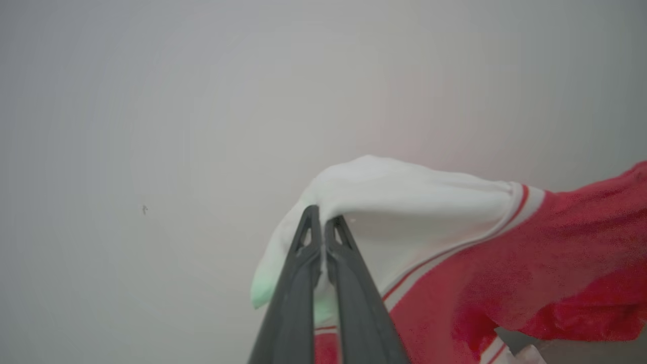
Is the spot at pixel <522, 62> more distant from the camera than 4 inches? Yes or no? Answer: Yes
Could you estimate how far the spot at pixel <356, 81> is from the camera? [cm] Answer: 24.3 centimeters
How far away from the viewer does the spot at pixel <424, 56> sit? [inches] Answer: 9.7 inches
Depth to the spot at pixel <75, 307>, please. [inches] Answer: 10.2 inches
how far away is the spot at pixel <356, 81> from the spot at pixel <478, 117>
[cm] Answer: 14.6 centimeters
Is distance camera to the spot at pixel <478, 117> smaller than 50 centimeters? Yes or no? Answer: Yes
